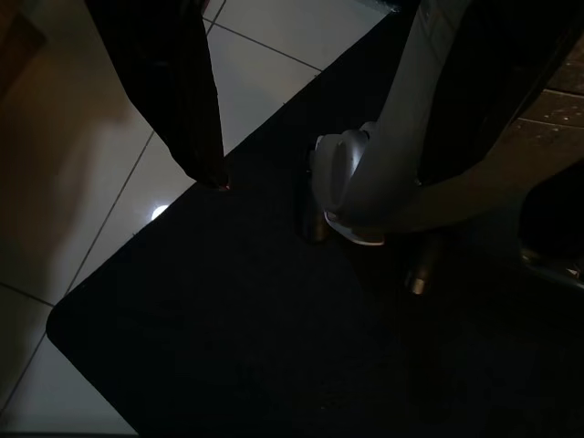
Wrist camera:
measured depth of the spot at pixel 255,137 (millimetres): 623
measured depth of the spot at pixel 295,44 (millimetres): 681
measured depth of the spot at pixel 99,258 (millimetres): 616
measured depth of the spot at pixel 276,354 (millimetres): 592
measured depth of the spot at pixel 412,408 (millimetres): 593
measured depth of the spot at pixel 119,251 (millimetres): 598
